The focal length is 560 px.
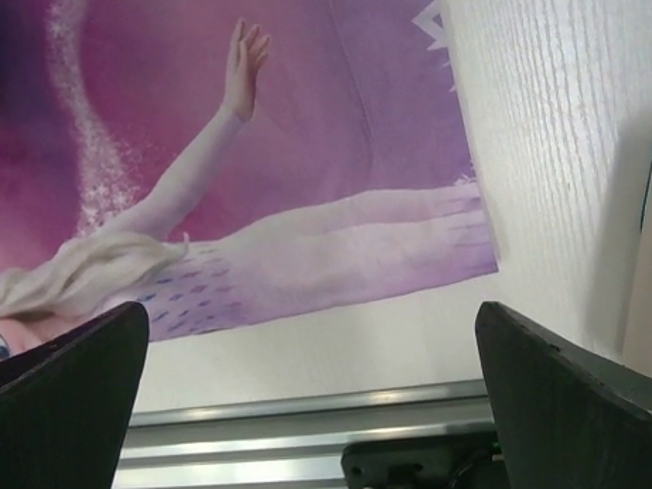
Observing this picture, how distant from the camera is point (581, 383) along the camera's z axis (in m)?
0.091

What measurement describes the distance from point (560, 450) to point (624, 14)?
0.716ft

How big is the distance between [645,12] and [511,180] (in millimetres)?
94

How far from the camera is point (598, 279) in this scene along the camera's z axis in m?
0.295

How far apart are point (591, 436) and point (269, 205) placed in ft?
0.783

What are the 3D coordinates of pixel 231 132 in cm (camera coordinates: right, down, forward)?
(-5.1, -6.0, 29.6)

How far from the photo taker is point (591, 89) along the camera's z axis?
257 mm

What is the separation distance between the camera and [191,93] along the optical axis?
0.291m

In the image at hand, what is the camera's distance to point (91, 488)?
113 mm

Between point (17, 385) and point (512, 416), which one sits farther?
point (512, 416)

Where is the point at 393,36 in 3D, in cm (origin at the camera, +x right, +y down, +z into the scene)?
(3.2, -9.9, 26.0)

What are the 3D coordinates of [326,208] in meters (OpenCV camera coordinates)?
(0.000, -0.020, 0.303)

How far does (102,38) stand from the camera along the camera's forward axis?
0.286 m

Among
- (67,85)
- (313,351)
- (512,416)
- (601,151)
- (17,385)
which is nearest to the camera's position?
(17,385)

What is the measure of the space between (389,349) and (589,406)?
25.1 centimetres

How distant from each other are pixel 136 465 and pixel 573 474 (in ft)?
1.321

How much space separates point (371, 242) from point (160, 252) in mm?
129

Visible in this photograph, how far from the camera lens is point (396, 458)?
1.185 ft

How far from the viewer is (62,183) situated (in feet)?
1.072

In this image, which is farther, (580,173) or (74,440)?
(580,173)

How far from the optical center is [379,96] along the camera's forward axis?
0.895ft

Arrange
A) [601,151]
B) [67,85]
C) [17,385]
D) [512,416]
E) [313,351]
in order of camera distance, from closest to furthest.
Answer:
[17,385] < [512,416] < [601,151] < [67,85] < [313,351]

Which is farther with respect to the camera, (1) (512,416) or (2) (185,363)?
(2) (185,363)
